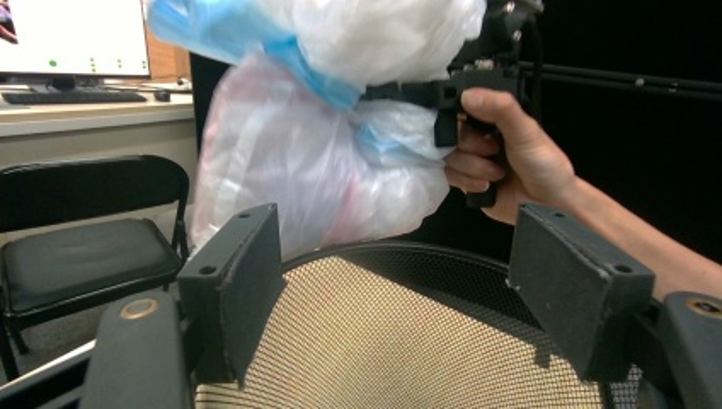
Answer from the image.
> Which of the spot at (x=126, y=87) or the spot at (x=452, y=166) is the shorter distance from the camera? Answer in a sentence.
Between the spot at (x=126, y=87) and the spot at (x=452, y=166), the one that comes first in depth is the spot at (x=452, y=166).
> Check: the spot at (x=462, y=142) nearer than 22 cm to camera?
No.
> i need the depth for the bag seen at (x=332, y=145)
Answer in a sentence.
Along the camera's viewing axis, the bag seen at (x=332, y=145) is 24.7 cm out.
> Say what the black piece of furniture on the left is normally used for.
Sitting on
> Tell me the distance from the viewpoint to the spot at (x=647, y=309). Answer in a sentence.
The spot at (x=647, y=309) lies at roughly 6.8 cm from the camera.
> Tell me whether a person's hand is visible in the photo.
Yes, a hand is visible on the right.
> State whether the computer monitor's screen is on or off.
On
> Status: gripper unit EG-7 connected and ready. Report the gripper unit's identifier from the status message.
EG-7
